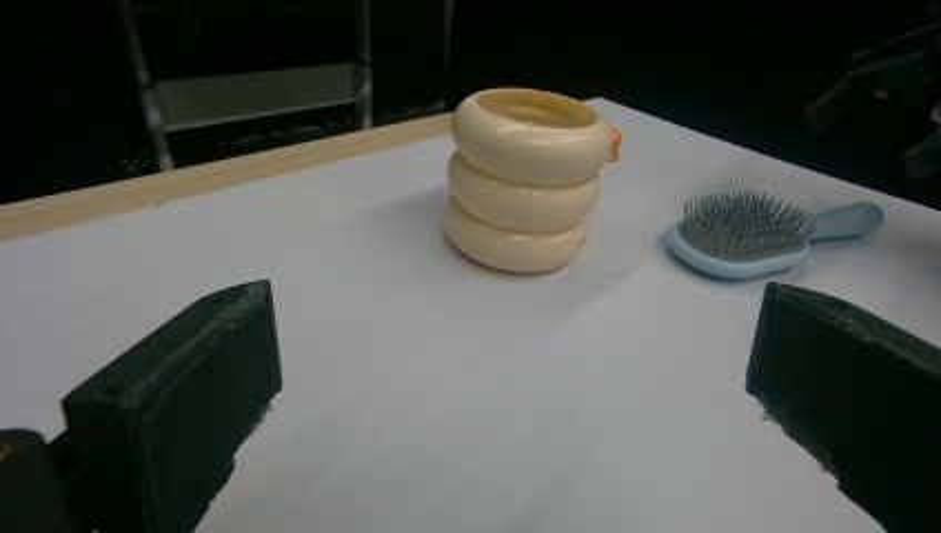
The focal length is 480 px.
(1) Along the camera's axes, how far is it from the cream ribbed holder seen at (538, 143) to the brush seen at (742, 234) in each of left/right, up/down and forward/back? Report lengths in cm. Use signs: + is right and up and forward.
Solution: (16.5, -4.5, 8.6)
(2) Is the cream ribbed holder seen at (538, 143) too broad to fit between fingers with a 20 centimetres opening? (yes/no)
Solution: No.
